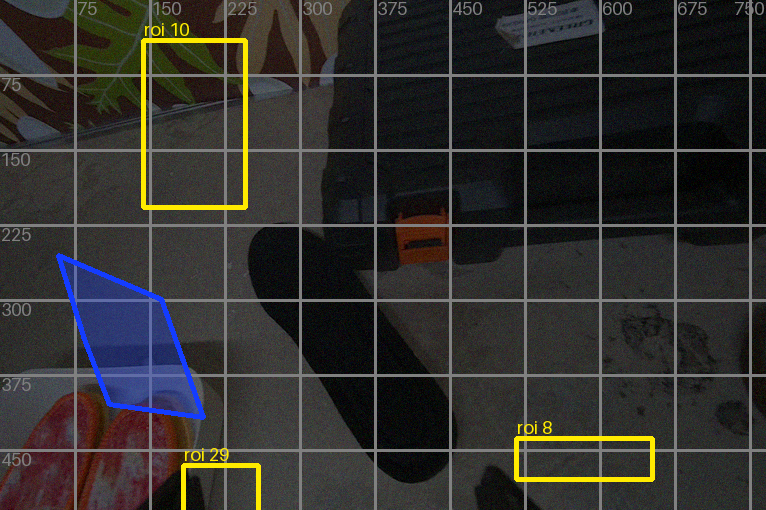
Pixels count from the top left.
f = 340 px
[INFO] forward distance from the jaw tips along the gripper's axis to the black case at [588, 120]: 175 millimetres
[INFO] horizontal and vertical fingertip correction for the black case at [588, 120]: right by 157 millimetres; up by 82 millimetres
